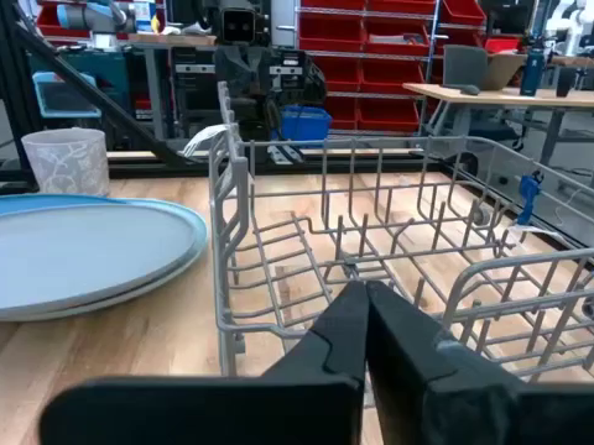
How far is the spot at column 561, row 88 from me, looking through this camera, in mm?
2313 mm

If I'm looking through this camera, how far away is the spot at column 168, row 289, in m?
0.411 m

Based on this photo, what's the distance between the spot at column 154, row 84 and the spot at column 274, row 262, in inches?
94.4 in

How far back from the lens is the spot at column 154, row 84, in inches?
99.1 in

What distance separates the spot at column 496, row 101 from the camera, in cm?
210.9 cm

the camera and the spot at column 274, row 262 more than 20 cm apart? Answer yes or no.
Yes

